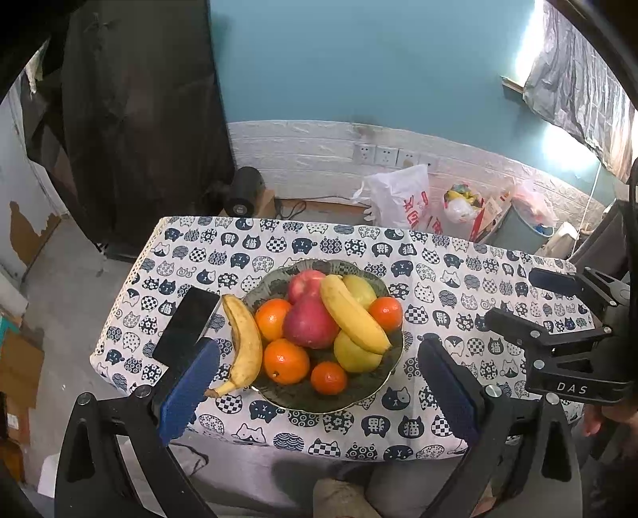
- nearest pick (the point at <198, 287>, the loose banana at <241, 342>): the loose banana at <241, 342>
